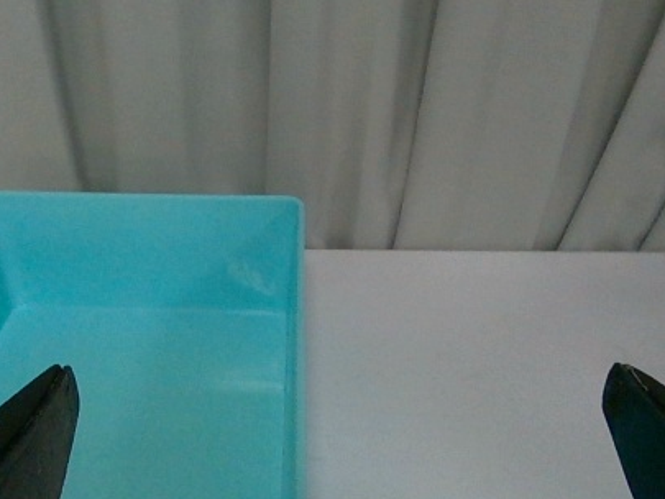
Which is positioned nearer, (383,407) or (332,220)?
(383,407)

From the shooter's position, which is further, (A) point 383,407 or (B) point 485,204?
(B) point 485,204

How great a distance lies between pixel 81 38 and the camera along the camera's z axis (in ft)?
1.597

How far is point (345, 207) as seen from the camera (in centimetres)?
59.3

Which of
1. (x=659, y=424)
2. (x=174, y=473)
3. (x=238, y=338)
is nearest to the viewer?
(x=659, y=424)

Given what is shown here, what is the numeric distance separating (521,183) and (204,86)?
0.280 meters

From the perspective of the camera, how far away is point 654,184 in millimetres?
593

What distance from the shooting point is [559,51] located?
501 mm

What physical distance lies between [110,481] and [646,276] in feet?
1.574

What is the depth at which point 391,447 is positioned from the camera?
1.391 ft

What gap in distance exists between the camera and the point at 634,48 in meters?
0.527

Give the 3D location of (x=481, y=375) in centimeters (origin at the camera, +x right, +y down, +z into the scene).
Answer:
(10.7, 9.0, 48.7)

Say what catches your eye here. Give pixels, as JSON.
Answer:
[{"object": "empty turquoise bin", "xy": [128, 248]}]

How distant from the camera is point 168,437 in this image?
411 mm

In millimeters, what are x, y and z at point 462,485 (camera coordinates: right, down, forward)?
(77, 141, 405)

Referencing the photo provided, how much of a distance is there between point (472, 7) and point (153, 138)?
0.873ft

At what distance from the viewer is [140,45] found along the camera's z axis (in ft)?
1.572

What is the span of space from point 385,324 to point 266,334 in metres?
0.095
